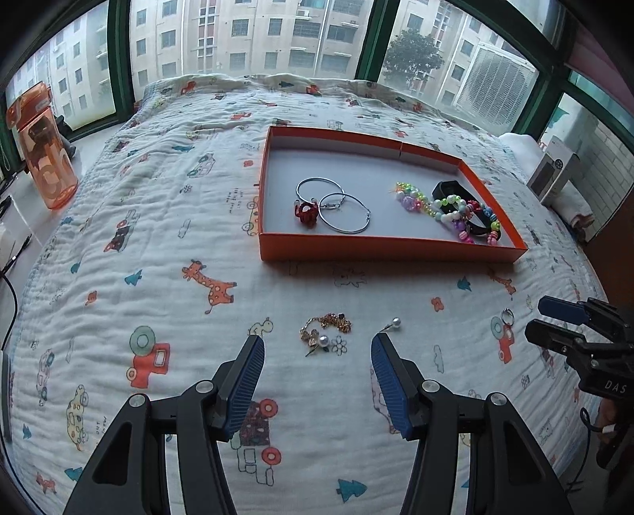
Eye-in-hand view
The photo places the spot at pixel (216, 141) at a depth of 11.0 in.
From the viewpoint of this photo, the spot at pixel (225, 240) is 7.4 in away.
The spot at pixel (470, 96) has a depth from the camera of 18.6 in.
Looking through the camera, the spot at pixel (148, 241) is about 6.9 in away.
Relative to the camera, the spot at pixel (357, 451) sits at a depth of 4.6 in.
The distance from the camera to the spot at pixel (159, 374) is 4.8 in.
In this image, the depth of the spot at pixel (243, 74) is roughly 15.7 in.
